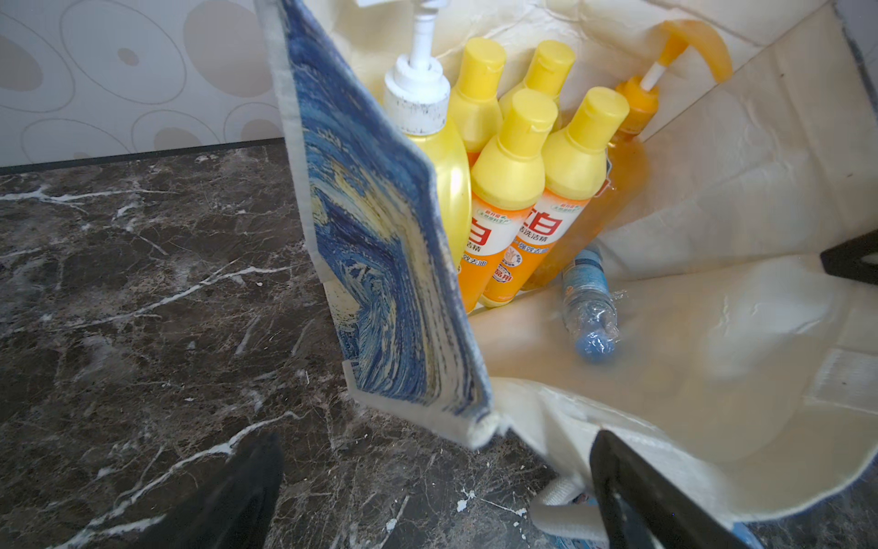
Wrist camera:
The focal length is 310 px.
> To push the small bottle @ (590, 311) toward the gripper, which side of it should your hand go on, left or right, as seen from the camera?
right
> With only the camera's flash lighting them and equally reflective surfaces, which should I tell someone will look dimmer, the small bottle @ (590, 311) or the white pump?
the small bottle
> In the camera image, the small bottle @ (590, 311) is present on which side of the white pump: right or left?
right
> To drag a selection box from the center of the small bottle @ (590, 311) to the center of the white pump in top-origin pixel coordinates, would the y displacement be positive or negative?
negative
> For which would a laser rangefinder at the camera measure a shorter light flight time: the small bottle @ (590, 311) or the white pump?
the white pump
